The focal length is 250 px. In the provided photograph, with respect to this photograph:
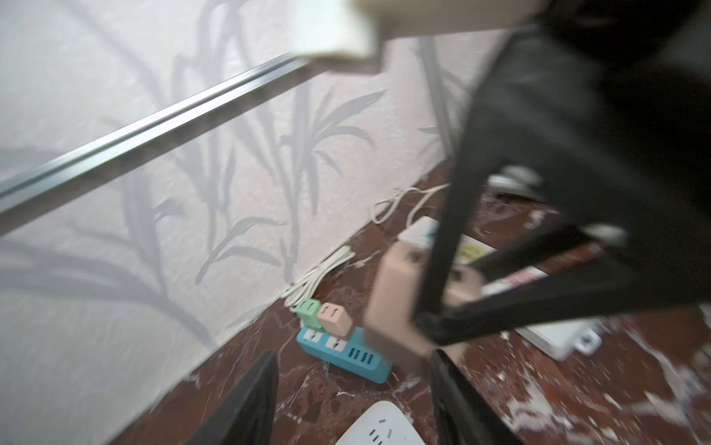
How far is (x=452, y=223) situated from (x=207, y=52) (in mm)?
555

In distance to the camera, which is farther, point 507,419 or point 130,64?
point 130,64

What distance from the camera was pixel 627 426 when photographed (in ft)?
0.72

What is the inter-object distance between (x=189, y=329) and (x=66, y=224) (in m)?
0.27

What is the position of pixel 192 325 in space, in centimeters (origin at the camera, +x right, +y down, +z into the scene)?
(-34.1, 20.5, 52.4)

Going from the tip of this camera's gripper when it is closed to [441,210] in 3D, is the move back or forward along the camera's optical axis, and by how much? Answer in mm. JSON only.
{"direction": "back", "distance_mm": 22}

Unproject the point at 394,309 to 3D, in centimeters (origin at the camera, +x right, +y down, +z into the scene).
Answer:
(1.7, 3.4, 10.4)

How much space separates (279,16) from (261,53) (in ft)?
0.26

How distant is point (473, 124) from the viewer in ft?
0.19

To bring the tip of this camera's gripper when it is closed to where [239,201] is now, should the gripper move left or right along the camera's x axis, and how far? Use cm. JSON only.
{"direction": "left", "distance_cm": 24.2}

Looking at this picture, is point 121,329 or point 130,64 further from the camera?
point 121,329

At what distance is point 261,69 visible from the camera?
463 mm

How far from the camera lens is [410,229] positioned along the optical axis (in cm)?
51.6

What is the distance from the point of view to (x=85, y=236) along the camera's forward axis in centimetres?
41.1

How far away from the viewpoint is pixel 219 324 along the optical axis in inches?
21.77

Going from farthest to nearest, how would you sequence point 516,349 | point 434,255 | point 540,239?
point 516,349 > point 540,239 > point 434,255

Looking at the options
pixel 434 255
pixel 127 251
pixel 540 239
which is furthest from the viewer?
pixel 127 251

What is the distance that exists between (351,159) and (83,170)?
0.49m

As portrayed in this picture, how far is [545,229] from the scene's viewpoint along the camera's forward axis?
10.2 centimetres

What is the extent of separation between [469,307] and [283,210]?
538 mm

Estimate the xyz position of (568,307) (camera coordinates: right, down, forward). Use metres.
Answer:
(0.058, 0.022, 0.068)

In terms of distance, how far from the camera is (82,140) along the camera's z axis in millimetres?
387

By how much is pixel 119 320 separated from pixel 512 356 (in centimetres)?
64.1

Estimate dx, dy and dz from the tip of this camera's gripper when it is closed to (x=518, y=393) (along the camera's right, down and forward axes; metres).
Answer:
(0.178, 0.122, 0.174)

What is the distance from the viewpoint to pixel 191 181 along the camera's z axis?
0.47m

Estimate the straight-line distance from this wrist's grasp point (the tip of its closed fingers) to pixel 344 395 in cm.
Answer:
30.2

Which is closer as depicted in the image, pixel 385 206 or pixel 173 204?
pixel 173 204
